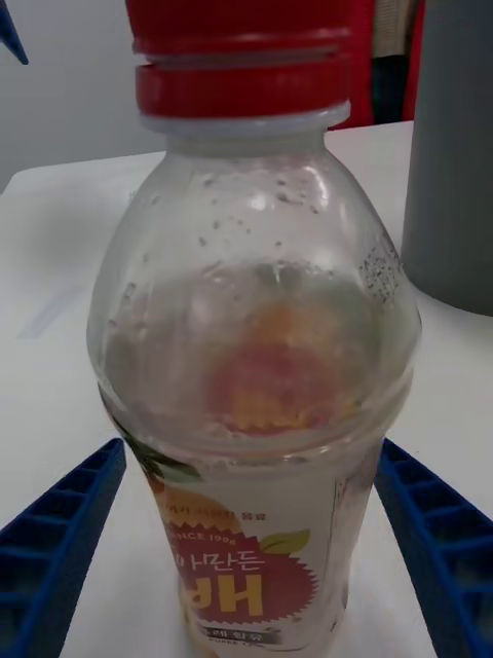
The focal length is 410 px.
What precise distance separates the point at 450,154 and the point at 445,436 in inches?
7.68

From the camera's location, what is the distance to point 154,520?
199 millimetres

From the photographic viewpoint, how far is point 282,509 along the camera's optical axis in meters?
0.077

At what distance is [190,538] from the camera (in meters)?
0.087

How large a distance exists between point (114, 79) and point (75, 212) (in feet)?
1.999

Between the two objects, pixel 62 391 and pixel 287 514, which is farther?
pixel 62 391

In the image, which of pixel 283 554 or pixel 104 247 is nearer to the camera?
pixel 283 554

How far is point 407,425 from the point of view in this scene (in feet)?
0.789

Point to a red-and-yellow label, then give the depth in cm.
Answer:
(257, 576), 9.5 cm

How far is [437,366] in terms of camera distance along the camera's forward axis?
0.919 ft

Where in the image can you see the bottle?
[257,339]

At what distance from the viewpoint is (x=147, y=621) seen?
16.4cm

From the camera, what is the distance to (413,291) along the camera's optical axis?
0.356m

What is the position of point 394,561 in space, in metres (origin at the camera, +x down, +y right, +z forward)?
(0.103, 0.068, 0.179)

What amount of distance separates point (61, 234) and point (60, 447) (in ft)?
1.070

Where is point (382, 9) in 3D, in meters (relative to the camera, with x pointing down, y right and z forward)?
(-0.810, 0.353, 1.003)

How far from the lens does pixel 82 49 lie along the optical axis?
904 millimetres

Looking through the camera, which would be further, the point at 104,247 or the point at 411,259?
the point at 104,247

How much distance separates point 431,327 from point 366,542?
187 mm
